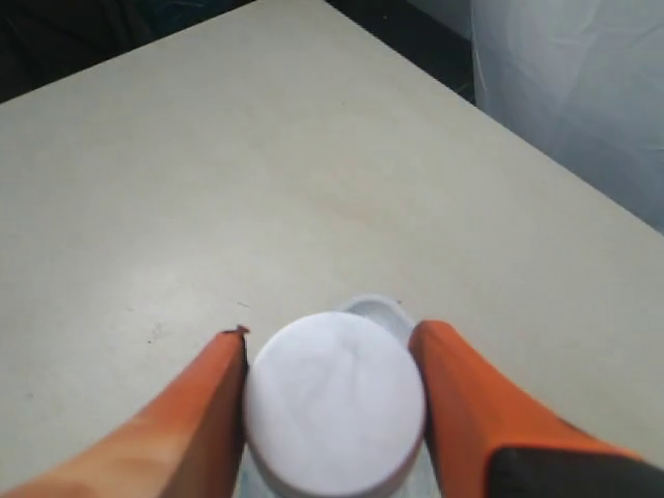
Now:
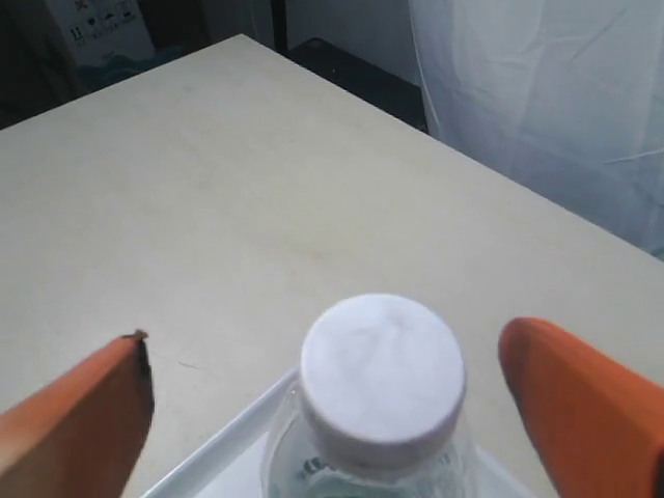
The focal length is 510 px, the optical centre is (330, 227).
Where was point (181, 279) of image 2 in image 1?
[242, 228]
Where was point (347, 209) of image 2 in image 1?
[391, 175]
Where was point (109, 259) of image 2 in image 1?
[181, 205]
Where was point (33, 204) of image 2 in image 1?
[113, 148]
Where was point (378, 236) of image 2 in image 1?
[417, 203]
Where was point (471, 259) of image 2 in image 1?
[500, 232]
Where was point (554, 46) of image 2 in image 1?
[606, 34]
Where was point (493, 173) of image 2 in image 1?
[531, 150]
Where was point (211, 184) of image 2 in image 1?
[269, 141]
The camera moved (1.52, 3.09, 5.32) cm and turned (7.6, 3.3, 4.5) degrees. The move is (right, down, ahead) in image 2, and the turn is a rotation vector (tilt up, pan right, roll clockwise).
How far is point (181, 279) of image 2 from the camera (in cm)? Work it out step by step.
Same point in image 1: (242, 228)
Lens distortion: small
With the camera's turn undone = (242, 228) rotated by (-7.6, -3.3, -4.5) degrees = (213, 305)
Disparity in x = 213 - 181 = 32 px
Pixels from centre = 213 - 330 = -117 px
Depth = (focal length * move right - pixels from centre * move ahead) / disparity = (510 * 1.52 - (-117) * 5.32) / 32 = (775.2 - (-622.44)) / 32 = 1397.64 / 32 = 43.7 cm
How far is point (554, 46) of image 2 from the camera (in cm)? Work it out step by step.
Same point in image 1: (606, 34)
Lens distortion: small
With the camera's turn undone = (606, 34) rotated by (-7.6, -3.3, -4.5) degrees = (547, 94)
Disparity in y = 94 - 46 = 48 px
Pixels from centre = 94 - 227 = -133 px
Depth = (focal length * move down - pixels from centre * move ahead) / disparity = (510 * 3.09 - (-133) * 5.32) / 48 = (1575.9 - (-707.56)) / 48 = 2283.46 / 48 = 47.6 cm
